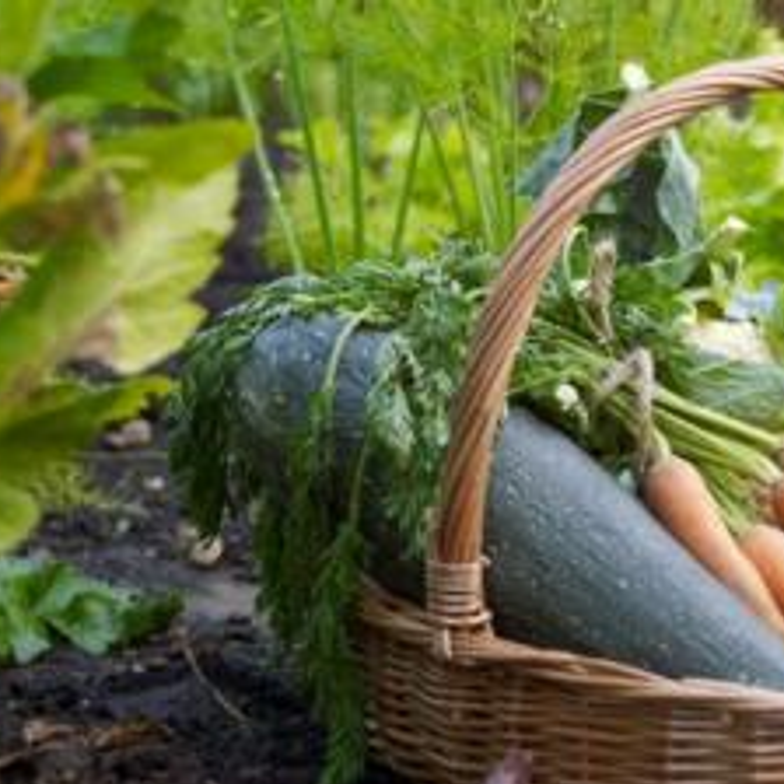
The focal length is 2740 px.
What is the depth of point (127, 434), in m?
4.963
